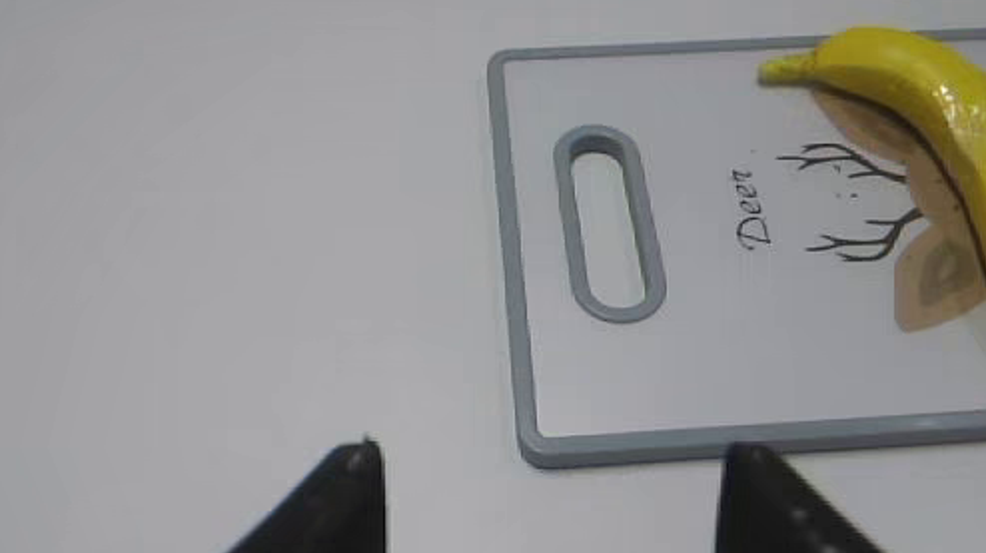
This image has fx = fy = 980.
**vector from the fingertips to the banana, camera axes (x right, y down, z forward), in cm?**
(17.2, -11.9, 33.7)

